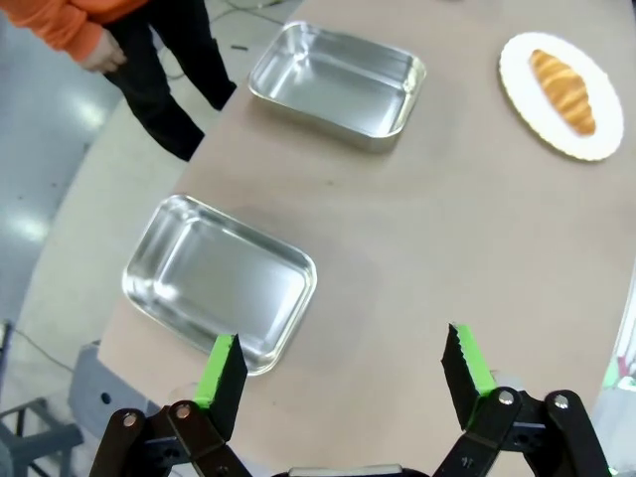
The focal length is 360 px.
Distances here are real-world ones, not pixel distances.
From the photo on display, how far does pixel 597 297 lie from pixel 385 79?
1.283ft

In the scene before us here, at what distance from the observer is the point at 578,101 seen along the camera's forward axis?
372 mm

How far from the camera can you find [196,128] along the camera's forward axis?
122.6cm

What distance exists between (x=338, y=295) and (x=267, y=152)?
18.5cm

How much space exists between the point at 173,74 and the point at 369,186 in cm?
153.9

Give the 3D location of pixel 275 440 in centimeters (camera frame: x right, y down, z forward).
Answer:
(-4.5, 21.2, 34.8)

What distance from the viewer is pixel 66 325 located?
1332 mm

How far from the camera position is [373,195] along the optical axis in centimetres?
39.7

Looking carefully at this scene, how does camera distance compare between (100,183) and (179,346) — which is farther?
(100,183)

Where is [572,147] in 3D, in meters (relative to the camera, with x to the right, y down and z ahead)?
(0.340, -0.128, 0.383)

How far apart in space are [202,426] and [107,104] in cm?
193.0

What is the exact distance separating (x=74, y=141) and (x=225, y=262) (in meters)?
1.688

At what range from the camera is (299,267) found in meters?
0.376

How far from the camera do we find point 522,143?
0.400 m

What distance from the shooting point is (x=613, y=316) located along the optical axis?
34.8 cm

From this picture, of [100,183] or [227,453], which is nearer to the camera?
[227,453]

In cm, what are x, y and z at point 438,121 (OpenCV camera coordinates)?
(15.0, -15.1, 41.2)

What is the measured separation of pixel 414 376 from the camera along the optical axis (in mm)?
354

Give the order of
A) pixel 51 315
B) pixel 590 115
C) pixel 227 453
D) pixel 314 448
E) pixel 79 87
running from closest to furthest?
pixel 227 453 → pixel 314 448 → pixel 590 115 → pixel 51 315 → pixel 79 87

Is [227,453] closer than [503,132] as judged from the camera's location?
Yes

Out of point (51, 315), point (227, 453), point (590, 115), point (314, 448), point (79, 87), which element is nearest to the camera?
point (227, 453)

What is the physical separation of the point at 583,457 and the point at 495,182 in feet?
1.260

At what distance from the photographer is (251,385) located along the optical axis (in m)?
0.363
